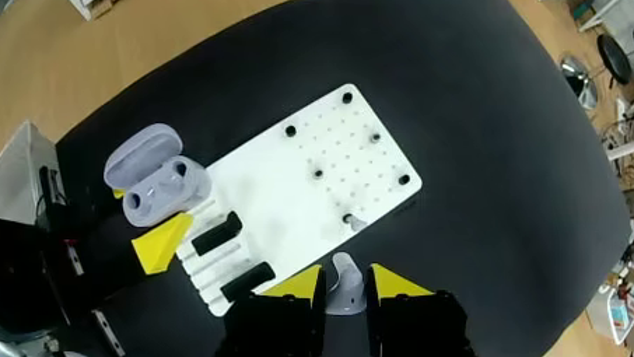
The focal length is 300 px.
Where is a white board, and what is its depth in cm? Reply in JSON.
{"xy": [330, 164], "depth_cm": 34.4}
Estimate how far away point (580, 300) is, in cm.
35.1
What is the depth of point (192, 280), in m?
0.292
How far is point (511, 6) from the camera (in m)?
0.461
